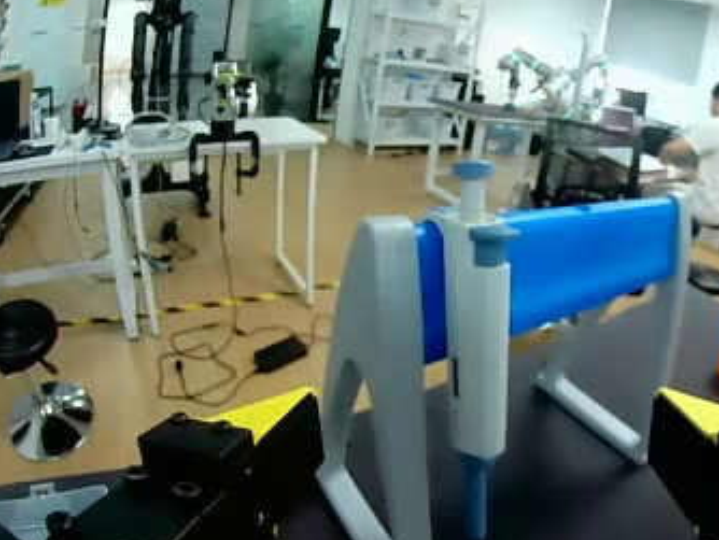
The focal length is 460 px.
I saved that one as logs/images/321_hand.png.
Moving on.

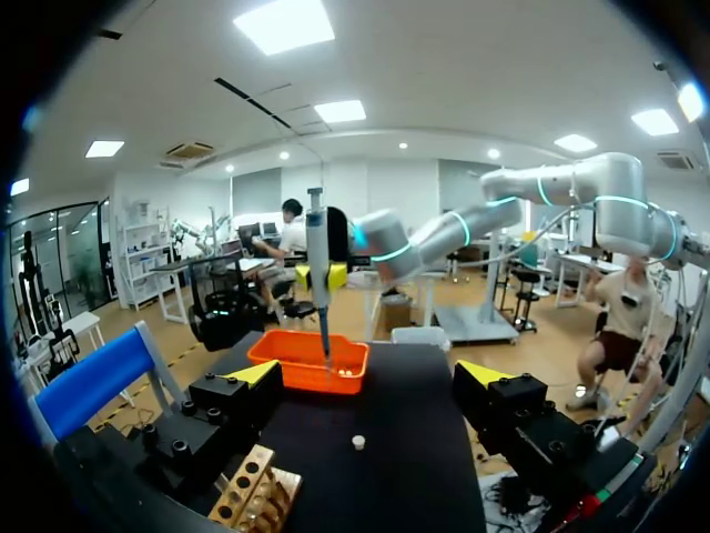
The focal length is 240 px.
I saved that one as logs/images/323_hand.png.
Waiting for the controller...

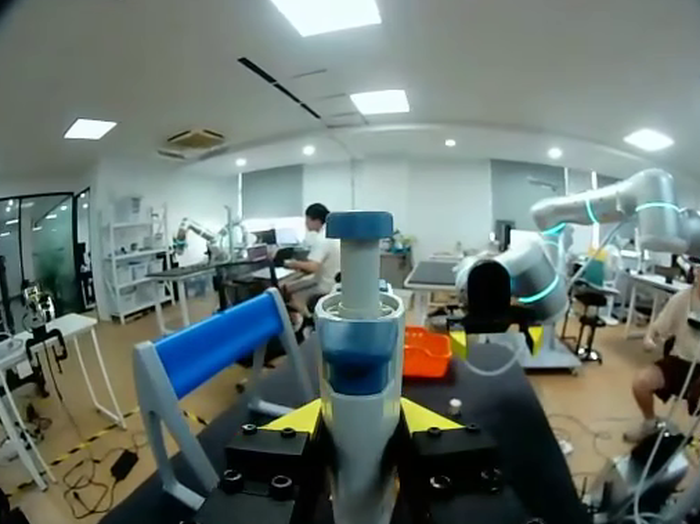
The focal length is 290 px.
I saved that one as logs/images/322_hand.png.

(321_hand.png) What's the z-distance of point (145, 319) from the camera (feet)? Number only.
6.0
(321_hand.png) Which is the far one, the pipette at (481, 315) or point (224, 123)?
point (224, 123)
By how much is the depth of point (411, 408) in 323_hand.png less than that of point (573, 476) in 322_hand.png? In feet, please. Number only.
1.2
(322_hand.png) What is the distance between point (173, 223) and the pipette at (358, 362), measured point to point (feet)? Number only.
19.1
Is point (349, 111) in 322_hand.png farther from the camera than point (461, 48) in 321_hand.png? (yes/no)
No.
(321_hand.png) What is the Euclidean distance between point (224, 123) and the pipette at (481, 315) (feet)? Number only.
5.0
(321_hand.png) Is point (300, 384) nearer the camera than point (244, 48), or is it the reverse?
point (300, 384)
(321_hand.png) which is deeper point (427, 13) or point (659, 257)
point (427, 13)
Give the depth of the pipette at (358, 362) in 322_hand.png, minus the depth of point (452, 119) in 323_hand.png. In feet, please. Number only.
-8.6
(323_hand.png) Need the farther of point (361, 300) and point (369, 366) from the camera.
point (361, 300)
